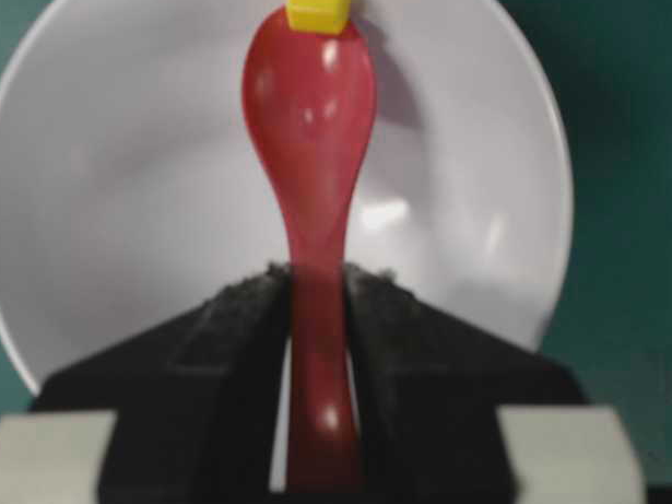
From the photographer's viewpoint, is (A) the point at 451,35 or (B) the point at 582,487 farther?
(A) the point at 451,35

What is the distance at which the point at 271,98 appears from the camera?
17.1cm

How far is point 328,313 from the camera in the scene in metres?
0.140

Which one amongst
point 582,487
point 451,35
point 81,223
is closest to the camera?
point 582,487

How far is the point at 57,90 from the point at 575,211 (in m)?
0.163

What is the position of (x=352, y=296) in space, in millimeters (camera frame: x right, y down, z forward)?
(3, 8, 128)

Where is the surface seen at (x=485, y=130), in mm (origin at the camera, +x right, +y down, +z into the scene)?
(39, -32, 188)

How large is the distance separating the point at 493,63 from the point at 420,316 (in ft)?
0.292

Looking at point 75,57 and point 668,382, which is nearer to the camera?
point 75,57

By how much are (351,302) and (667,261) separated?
14.8 cm

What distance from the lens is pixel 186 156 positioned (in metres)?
0.223

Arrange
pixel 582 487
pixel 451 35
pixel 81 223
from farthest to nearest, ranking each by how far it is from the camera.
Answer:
1. pixel 81 223
2. pixel 451 35
3. pixel 582 487

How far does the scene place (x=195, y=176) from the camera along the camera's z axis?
0.227 metres

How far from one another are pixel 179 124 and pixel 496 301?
0.108 metres

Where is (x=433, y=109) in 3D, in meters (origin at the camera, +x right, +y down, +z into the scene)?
(0.027, -0.040, 0.199)

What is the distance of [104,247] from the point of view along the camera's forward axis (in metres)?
0.214

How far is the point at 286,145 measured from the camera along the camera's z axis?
166 millimetres

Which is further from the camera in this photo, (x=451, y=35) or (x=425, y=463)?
(x=451, y=35)

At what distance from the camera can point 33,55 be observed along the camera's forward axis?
18.1 cm

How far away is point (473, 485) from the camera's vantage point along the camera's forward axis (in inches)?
2.71

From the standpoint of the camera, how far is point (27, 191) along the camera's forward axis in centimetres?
19.4

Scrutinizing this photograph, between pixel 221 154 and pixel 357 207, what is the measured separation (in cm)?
4.7
